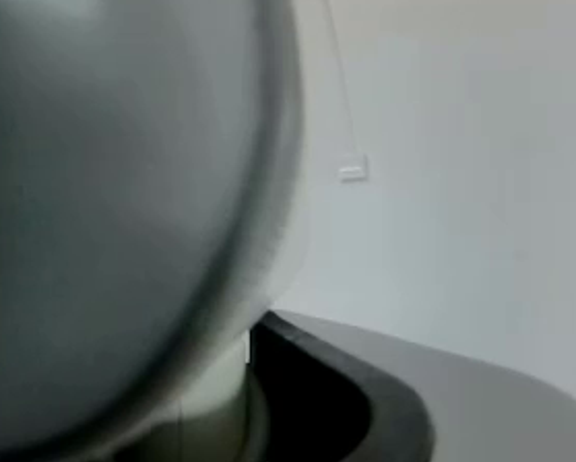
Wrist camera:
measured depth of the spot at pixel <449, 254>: 95 cm
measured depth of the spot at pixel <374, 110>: 102 cm
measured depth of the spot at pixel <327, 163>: 109 cm
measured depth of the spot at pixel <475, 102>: 90 cm
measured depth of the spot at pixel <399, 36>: 96 cm
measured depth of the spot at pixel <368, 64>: 101 cm
